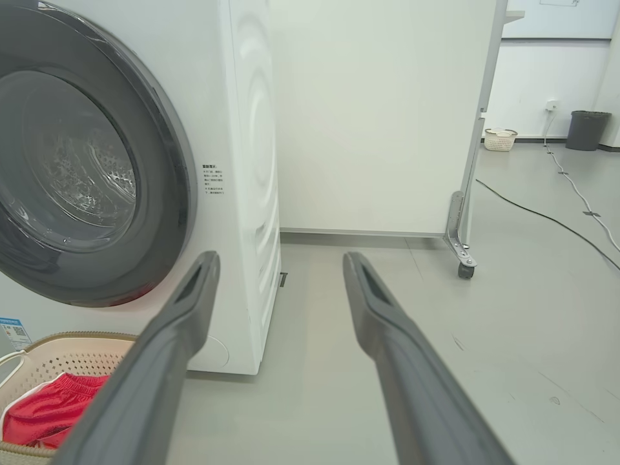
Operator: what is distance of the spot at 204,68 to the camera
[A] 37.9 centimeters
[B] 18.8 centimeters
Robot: [A]
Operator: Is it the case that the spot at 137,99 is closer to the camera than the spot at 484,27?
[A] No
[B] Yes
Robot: [B]
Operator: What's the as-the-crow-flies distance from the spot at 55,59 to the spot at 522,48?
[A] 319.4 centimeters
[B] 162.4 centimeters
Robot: [A]
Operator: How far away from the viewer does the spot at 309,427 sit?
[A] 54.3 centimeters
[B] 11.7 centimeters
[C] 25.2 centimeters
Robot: [A]
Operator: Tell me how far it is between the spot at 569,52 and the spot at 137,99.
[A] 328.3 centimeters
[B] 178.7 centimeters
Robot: [A]
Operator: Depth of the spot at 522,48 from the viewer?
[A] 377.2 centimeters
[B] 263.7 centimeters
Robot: [B]
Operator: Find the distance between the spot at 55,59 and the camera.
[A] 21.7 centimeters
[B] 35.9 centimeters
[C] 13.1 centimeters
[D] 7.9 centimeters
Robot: [B]
